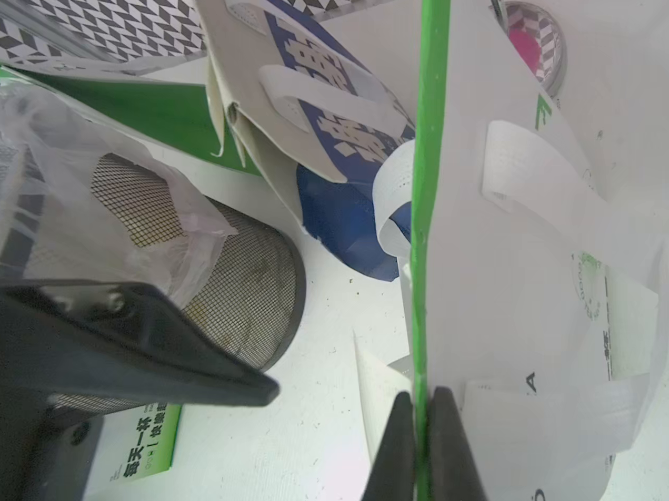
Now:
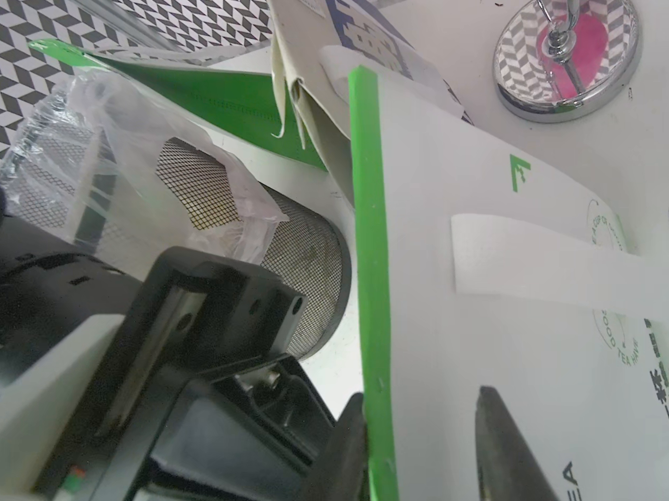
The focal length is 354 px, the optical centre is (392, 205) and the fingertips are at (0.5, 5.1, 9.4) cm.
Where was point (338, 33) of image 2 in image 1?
[279, 50]
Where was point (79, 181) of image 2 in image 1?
[1, 202]
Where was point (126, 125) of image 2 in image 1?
[55, 142]
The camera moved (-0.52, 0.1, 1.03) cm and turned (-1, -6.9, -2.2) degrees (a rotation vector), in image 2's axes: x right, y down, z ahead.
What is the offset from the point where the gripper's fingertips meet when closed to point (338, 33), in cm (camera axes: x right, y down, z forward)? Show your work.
Same point in image 1: (279, 50)
Lens distortion: small, but non-square pixels can throw off triangulation
Estimated depth ≈ 20.6 cm
Right of the camera ≈ -3.2 cm
Down from the camera ≈ -9.4 cm
From the fingertips = (right, down, depth) − fingertips = (-3.2, -9.4, 20.6) − (0.5, 5.1, 9.4) = (-3.7, -14.5, 11.2) cm
Between the fingers? no
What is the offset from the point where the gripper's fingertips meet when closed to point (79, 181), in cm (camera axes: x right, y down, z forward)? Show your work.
Same point in image 1: (1, 202)
Lens distortion: small
Without the rotation = (1, 202) rotated by (1, 6.9, 2.2) degrees = (85, 184)
Shift in x = 85 − 79 = 6 px, too small to triangulate
Estimated depth ≈ 20.5 cm
Right of the camera ≈ -18.3 cm
Down from the camera ≈ -1.3 cm
From the fingertips = (right, down, depth) − fingertips = (-18.3, -1.3, 20.5) − (0.5, 5.1, 9.4) = (-18.8, -6.4, 11.1) cm
Between the fingers? no
